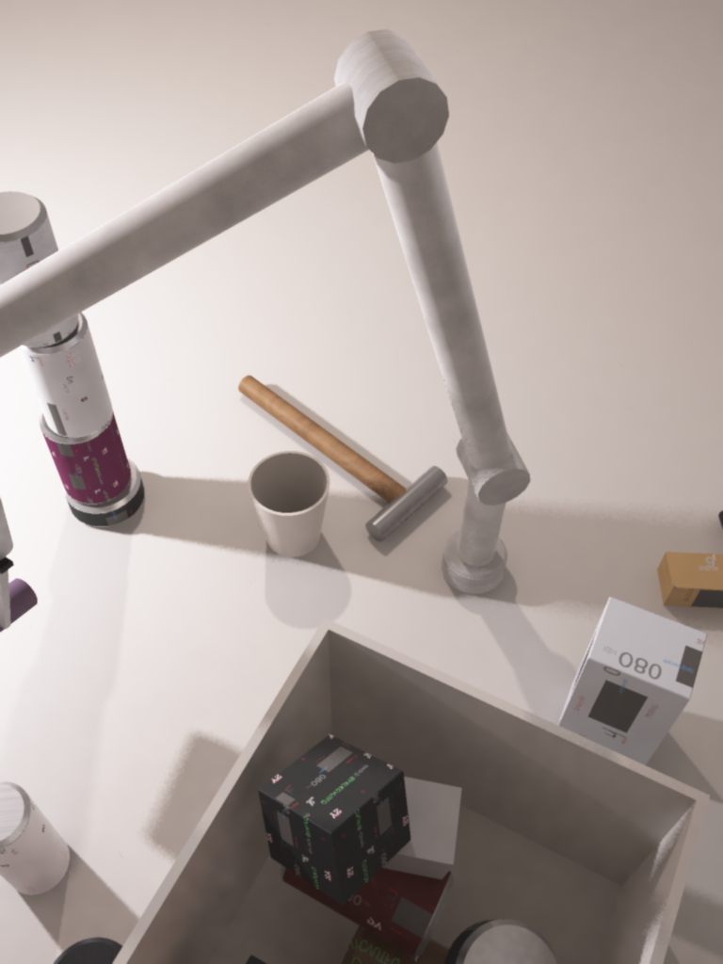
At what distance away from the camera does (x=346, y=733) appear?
2.779 ft

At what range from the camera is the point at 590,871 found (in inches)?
31.79

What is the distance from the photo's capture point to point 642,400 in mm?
1159

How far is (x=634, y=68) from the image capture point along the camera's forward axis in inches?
65.42

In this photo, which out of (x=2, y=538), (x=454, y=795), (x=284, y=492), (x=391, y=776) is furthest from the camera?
(x=284, y=492)

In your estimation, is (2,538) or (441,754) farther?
(441,754)

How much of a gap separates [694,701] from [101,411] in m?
0.651

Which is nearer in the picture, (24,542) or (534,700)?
(534,700)

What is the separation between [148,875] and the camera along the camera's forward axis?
80.4 cm

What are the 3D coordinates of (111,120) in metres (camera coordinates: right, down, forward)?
(-0.416, -0.601, 1.538)

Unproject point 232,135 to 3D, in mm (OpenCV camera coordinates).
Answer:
(-211, -570, 1516)

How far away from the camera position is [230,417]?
3.720 feet

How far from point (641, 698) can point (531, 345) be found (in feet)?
1.901

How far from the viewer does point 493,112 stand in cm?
156.6

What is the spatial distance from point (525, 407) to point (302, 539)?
0.353 metres

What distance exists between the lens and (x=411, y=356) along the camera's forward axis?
120.3cm

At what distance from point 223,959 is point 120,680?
0.281 metres
